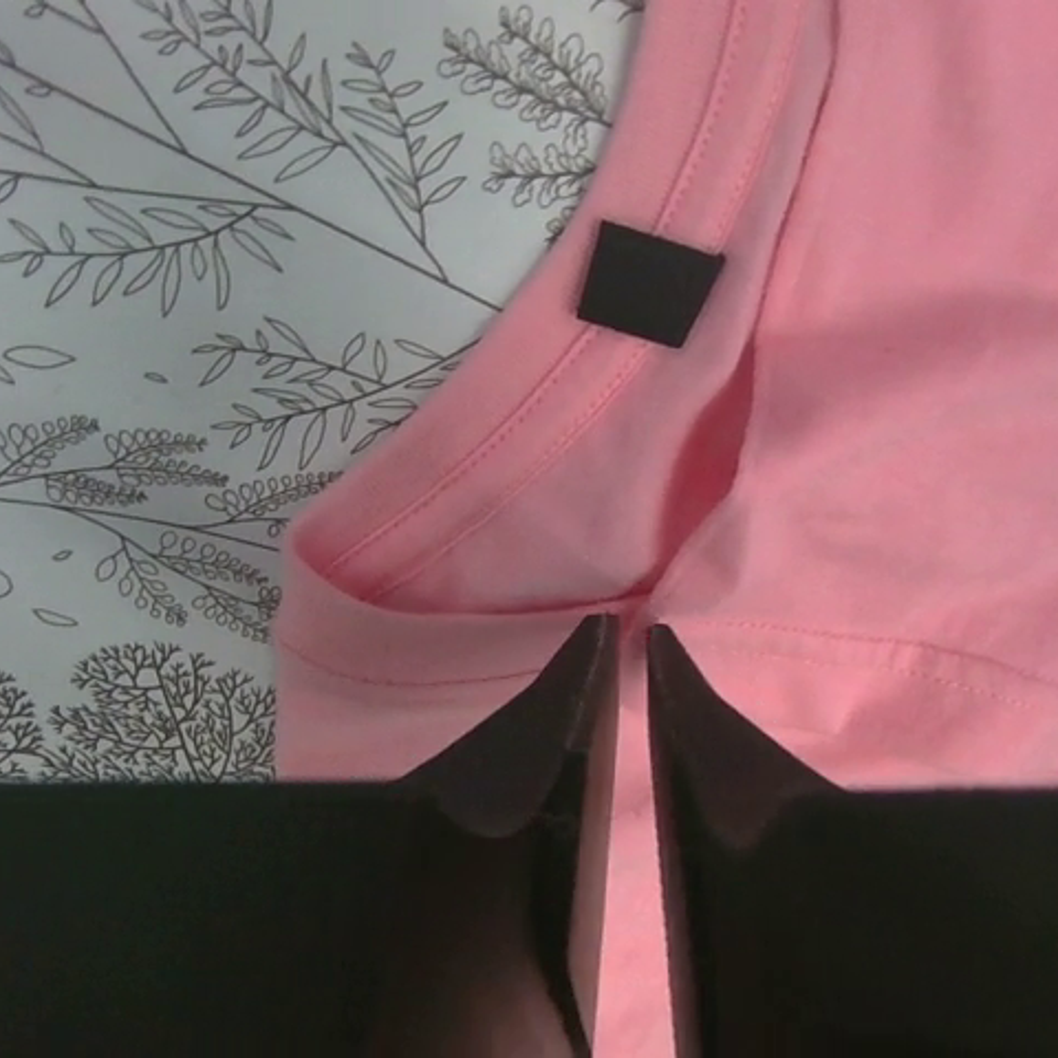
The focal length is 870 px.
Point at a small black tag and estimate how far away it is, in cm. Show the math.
Pixel: (651, 287)
Edge pixels: (588, 269), (704, 304)
Size in the image = √((704 − 588)² + (304 − 269)²) = 121 px
Real size ≈ 2.0 cm
Depth = focal length × real size ÷ size in the image = 870 × 2.0 ÷ 121 = 14.4 cm
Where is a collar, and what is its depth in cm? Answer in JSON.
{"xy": [494, 503], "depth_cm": 15.0}
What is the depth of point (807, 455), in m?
0.142
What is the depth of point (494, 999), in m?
0.059
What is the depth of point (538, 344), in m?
0.141
